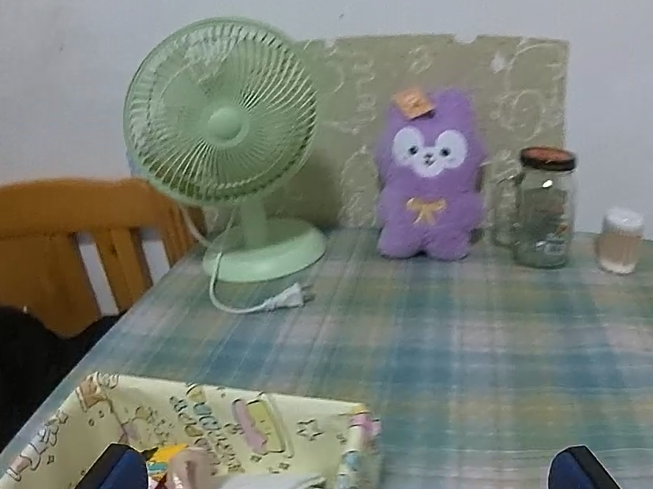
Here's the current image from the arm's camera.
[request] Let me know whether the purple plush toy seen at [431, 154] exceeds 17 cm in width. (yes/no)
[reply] no
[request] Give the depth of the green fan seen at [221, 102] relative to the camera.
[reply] 45.7 cm
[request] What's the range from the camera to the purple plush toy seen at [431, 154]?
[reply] 57.4 cm
